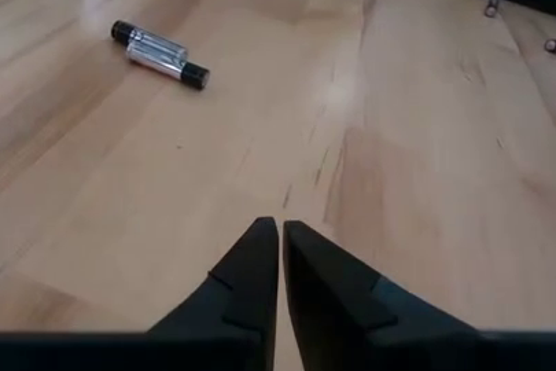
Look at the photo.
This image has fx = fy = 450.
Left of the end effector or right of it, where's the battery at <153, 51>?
left
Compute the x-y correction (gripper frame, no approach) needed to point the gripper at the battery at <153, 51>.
5.3 cm to the left, then 3.0 cm up
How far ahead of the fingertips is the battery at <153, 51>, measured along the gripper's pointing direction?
13.7 cm
